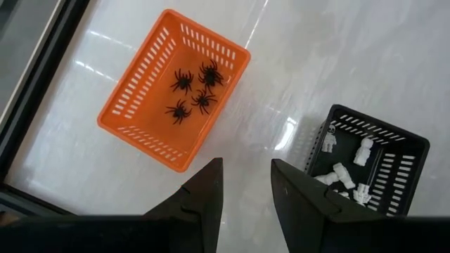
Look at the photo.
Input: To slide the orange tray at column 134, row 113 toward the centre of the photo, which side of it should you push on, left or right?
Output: left
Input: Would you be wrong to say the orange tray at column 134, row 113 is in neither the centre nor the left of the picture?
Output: yes
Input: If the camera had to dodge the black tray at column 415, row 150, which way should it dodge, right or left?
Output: left
